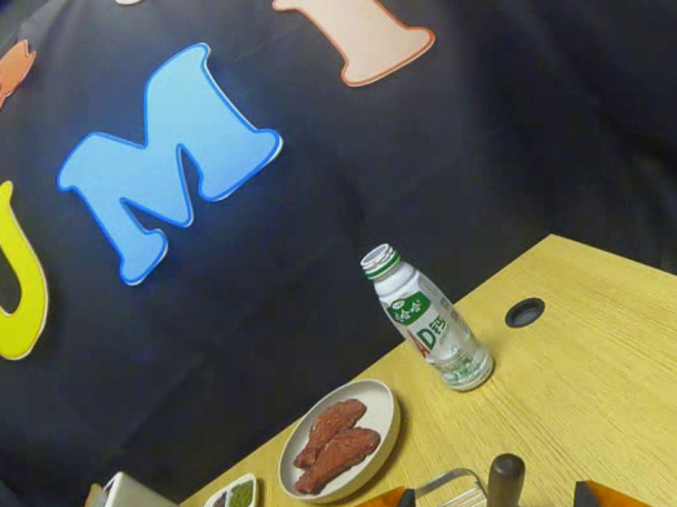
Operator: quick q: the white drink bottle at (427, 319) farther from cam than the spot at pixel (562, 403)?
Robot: Yes.
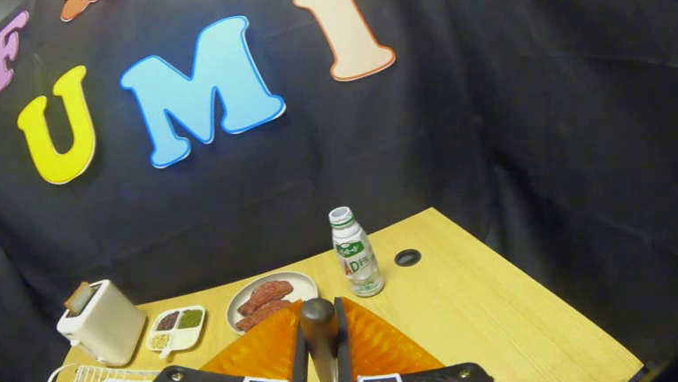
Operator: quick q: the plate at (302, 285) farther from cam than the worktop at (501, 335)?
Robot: Yes.
